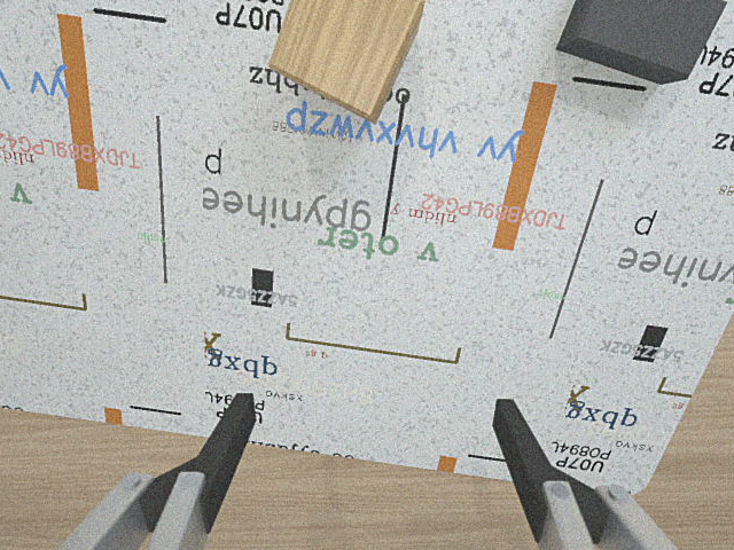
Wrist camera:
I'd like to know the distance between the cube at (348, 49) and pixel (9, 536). roughly 42.2 centimeters
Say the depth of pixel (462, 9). About 16.7 centimeters.
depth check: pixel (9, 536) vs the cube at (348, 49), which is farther That's pixel (9, 536).
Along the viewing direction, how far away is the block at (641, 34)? Estimated at 15.0 centimeters.
